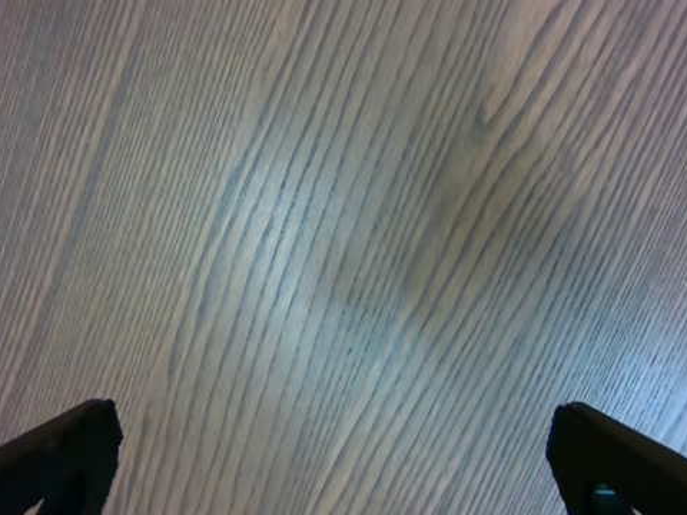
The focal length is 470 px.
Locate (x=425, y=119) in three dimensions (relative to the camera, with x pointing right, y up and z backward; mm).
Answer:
(46, 78, -264)

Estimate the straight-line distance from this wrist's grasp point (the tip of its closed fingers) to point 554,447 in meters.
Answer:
0.05

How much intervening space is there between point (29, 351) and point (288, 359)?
0.17m

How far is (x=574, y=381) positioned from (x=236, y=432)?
0.672ft

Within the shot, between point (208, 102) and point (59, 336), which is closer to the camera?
point (208, 102)

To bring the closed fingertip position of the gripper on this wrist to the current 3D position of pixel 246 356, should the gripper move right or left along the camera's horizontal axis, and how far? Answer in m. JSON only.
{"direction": "left", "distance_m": 0.057}

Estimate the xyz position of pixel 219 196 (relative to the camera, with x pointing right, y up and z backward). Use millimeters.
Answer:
(-75, 37, -278)

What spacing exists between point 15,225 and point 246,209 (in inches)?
6.06

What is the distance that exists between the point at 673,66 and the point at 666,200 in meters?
0.07

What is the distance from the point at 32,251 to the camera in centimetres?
29.2

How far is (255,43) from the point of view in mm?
268

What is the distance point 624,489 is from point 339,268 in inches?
8.25

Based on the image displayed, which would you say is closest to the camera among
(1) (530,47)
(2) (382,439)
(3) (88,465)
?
(3) (88,465)

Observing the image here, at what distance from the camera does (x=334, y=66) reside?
266 millimetres

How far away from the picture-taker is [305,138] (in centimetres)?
27.0

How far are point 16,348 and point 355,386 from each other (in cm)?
22.4

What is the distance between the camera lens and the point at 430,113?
0.863 feet

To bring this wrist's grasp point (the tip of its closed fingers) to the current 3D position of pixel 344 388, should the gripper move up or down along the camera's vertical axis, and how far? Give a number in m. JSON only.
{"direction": "down", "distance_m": 0.045}

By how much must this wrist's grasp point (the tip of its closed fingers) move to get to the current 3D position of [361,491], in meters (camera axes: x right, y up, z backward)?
(0.013, -0.110, -0.192)

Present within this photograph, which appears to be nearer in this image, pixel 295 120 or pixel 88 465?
pixel 88 465

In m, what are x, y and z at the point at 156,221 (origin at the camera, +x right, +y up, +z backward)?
(-0.115, 0.022, -0.283)

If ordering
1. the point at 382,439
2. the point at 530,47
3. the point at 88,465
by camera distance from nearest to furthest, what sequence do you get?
the point at 88,465 → the point at 530,47 → the point at 382,439

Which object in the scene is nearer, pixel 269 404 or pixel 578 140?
pixel 578 140

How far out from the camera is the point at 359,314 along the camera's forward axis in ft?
0.91

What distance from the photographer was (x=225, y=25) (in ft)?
0.88

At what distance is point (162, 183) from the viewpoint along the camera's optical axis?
0.920 feet

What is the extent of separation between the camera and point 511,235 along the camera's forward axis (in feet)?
0.87
